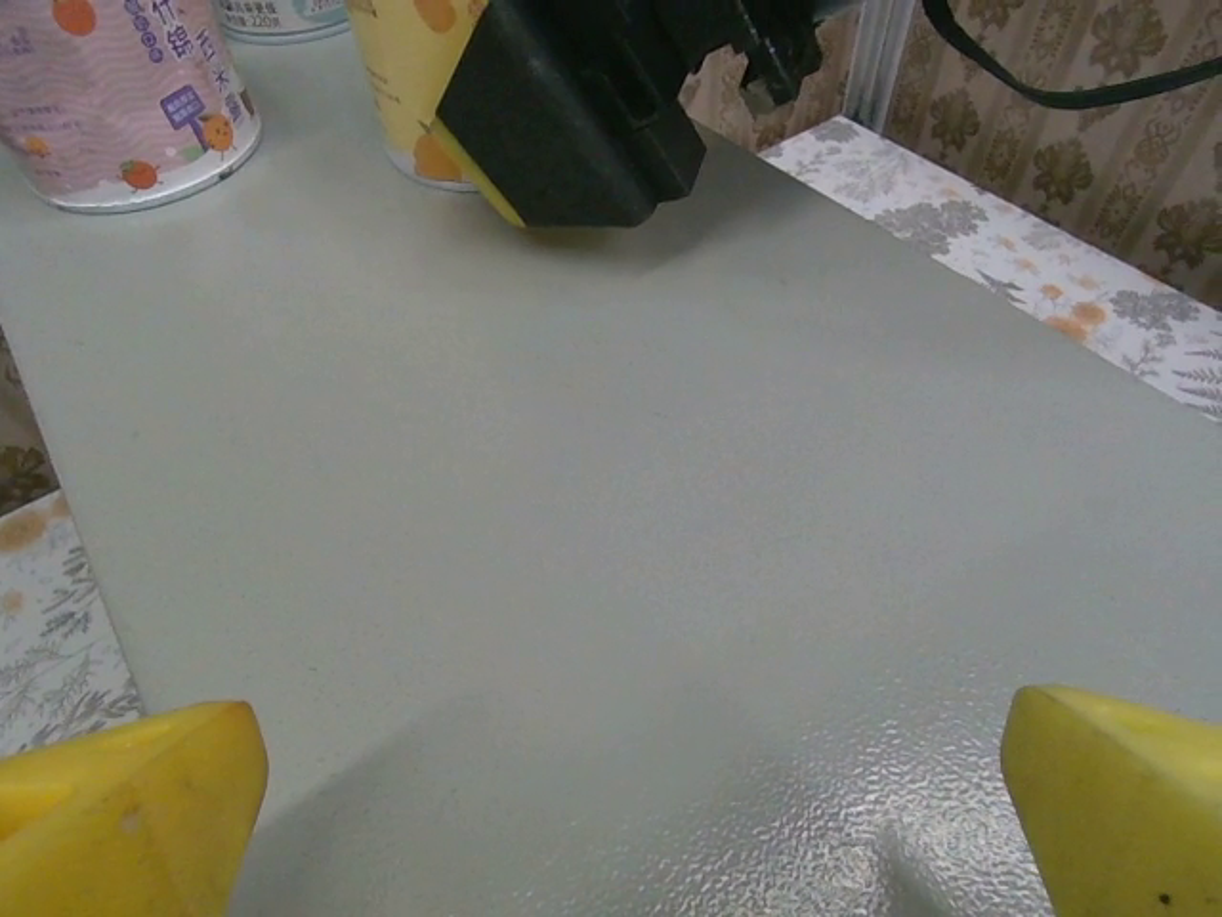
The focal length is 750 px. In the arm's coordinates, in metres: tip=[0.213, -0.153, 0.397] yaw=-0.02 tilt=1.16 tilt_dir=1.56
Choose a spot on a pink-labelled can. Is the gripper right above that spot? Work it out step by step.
Pink-labelled can: at (125, 100)
Spot straight below the gripper: (638, 807)
Gap right in the image ≈ -0.140 m
Gap up in the image ≈ 0.179 m
Image right, in the arm's axes = (cos(yaw), sin(yaw)) = (cos(-0.02), sin(-0.02)) = (1.000, -0.020)
Image up, in the arm's axes = (-sin(yaw), cos(yaw)) = (0.020, 1.000)
Move = gap right × image right + gap up × image up = -0.140 × (1.000, -0.020) + 0.179 × (0.020, 1.000) = (-0.136, 0.182) m
New position = tip + move = (0.213, -0.153) + (-0.136, 0.182) = (0.077, 0.029) m
Length of the move = √((-0.136)² + 0.182²) = 0.227 m
Lined up (within 0.02 m)? 0.227 ≥ 0.02, so no
